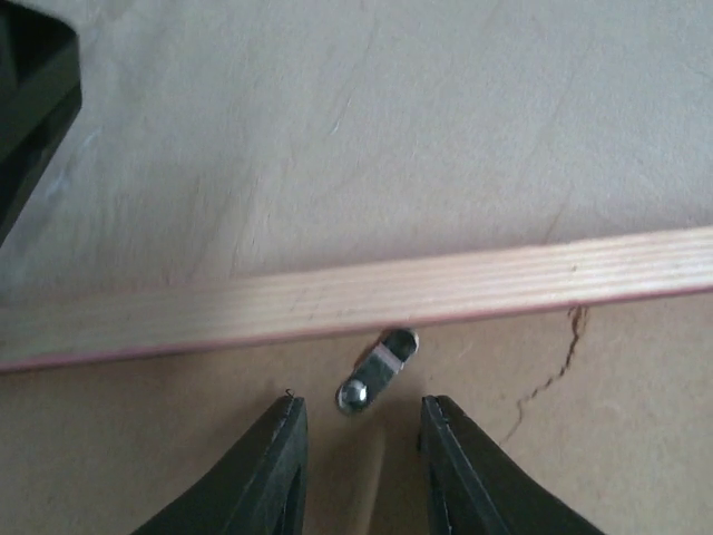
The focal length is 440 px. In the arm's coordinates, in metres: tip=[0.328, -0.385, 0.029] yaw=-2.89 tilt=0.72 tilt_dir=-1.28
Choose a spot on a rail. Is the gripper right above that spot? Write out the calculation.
Rail: at (334, 299)
Spot straight below the gripper: (364, 421)
Error right in the picture ~ -0.005 m
Error up in the picture ~ 0.027 m
Picture right, in the arm's axes = (cos(yaw), sin(yaw)) = (cos(-2.89), sin(-2.89)) = (-0.969, -0.249)
Picture up, in the arm's axes = (-sin(yaw), cos(yaw)) = (0.249, -0.969)
Move = error right * picture right + error up * picture up = -0.005 * (-0.969, -0.249) + 0.027 * (0.249, -0.969) = (0.012, -0.025) m
New position = tip + move = (0.328, -0.385) + (0.012, -0.025) = (0.340, -0.410) m
Distance to move = sqrt(0.012**2 + (-0.025)**2) = 0.028 m
Lined up (within 0.02 m)? 0.028 >= 0.02, so no
